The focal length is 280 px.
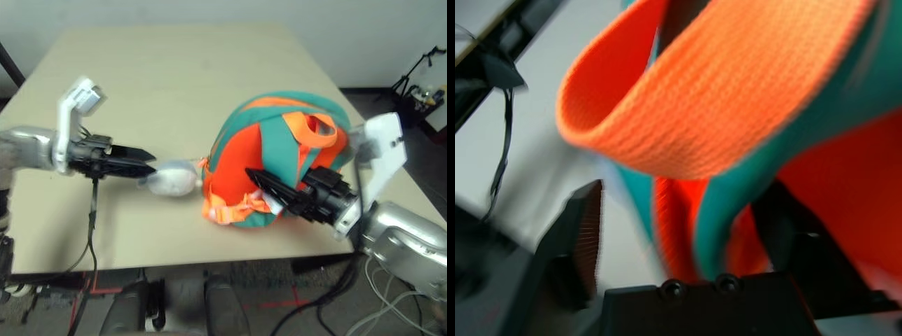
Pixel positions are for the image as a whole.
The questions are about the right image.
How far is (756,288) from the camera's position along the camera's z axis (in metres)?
0.066

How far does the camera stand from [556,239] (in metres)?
0.082

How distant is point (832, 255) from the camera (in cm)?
7.4
